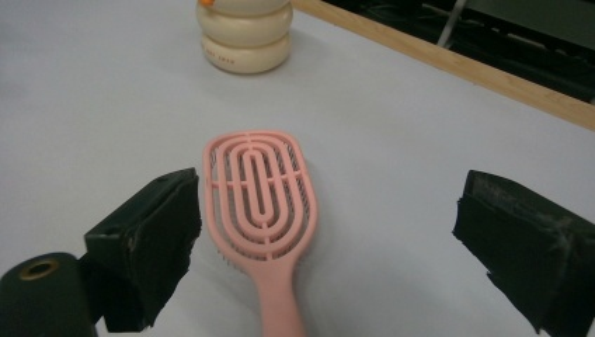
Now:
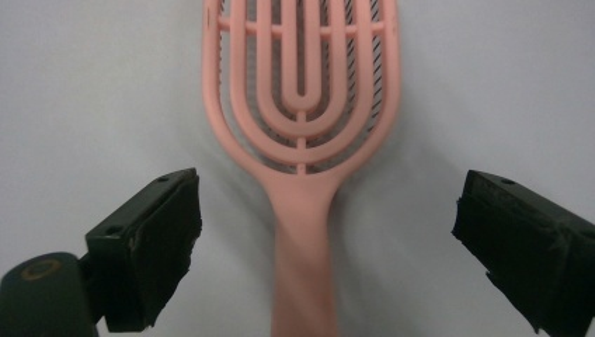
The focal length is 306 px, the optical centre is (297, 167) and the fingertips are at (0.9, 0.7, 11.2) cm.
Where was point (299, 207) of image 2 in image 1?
[273, 280]
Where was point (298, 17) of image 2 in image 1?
[254, 175]
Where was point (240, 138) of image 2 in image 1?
[230, 243]
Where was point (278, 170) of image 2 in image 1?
[255, 259]
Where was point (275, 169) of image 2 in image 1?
[253, 259]
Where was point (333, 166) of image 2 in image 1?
[288, 251]
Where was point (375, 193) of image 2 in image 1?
[324, 273]
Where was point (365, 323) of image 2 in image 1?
out of view
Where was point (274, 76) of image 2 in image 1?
[245, 207]
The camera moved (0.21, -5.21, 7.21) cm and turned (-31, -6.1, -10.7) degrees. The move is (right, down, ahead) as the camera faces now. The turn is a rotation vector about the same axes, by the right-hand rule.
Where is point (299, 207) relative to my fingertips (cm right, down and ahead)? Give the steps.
In image 1: (273, 280)
Lens distortion: small
Without the rotation = (273, 280) rotated by (31, 6.1, 10.7) degrees = (302, 107)
Disparity in y = 107 - 207 = -100 px
Pixels from centre = 107 - 167 = -60 px
Depth = (focal length × move down - pixels from centre × move ahead) / disparity = (306 × (-5.21) - (-60) × 7.21) / (-100) = (-1594.26 - (-432.6)) / (-100) = -1161.66 / (-100) = 11.6 cm
Right of the camera = (x - centre x) × depth / focal length = (299 - 297) × 11.6 / 306 = 0.1 cm
Down from the camera = (y - centre y) × depth / focal length = (207 - 167) × 11.6 / 306 = 1.5 cm
Offset = (right, down, depth) - fingertips = (0.1, 1.5, 11.6) - (0.9, 0.7, 11.2) = (-0.8, 0.8, 0.4) cm
Between the fingers? yes
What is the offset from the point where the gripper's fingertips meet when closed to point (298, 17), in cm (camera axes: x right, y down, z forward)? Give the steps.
In image 1: (254, 175)
Lens distortion: small
Without the rotation = (254, 175) rotated by (31, 6.1, 10.7) degrees = (300, -11)
Disparity in y = -11 - 17 = -28 px
Pixels from centre = -11 - 167 = -178 px
Depth = (focal length × move down - pixels from centre × move ahead) / disparity = (306 × (-5.21) - (-178) × 7.21) / (-28) = (-1594.26 - (-1283.38)) / (-28) = -310.88 / (-28) = 11.1 cm
Right of the camera = (x - centre x) × depth / focal length = (298 - 297) × 11.1 / 306 = 0.0 cm
Down from the camera = (y - centre y) × depth / focal length = (17 - 167) × 11.1 / 306 = -5.4 cm
Offset = (right, down, depth) - fingertips = (0.0, -5.4, 11.1) - (0.9, 0.7, 11.2) = (-0.9, -6.1, -0.1) cm
Between the fingers? no
